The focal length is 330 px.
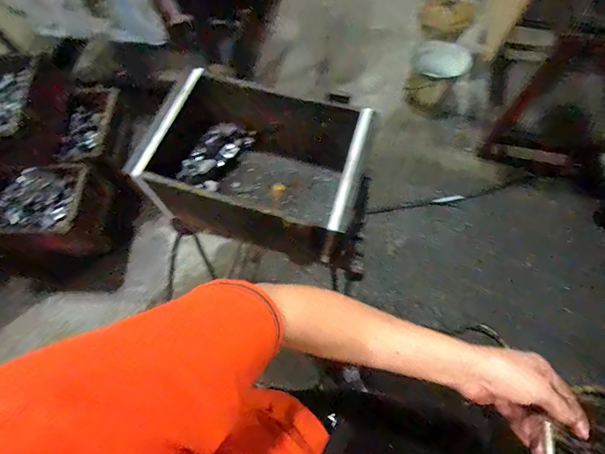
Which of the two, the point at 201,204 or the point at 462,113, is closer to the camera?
the point at 201,204

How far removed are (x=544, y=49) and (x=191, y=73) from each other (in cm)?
142.9

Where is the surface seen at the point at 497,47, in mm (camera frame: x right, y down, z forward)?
(802, -739, 1360)

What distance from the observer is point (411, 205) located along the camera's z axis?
1.460 metres

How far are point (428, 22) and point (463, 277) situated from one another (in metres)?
1.227

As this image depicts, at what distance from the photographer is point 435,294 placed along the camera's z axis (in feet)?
4.474

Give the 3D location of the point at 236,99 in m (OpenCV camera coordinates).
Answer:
(-0.130, -0.248, 0.645)

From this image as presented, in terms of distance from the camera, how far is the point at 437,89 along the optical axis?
1.521 metres

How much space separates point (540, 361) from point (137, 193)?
1.929 ft

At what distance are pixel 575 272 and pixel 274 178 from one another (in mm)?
1156

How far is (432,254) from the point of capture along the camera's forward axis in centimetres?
140.0

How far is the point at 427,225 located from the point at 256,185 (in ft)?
3.270

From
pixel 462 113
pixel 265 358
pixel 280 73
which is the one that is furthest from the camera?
pixel 280 73

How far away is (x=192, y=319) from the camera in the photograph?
270 millimetres

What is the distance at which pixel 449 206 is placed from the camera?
1.409m

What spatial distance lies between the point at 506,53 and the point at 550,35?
148mm

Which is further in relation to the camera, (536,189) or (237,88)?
(536,189)

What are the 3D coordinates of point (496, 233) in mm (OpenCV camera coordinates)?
(786, 28, 1338)

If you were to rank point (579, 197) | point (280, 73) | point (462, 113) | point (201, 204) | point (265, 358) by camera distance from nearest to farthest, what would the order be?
1. point (265, 358)
2. point (201, 204)
3. point (579, 197)
4. point (462, 113)
5. point (280, 73)

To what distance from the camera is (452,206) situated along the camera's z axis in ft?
4.612

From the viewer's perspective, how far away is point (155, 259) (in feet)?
2.154

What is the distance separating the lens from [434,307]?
1.356 meters

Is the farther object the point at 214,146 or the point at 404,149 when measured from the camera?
the point at 404,149
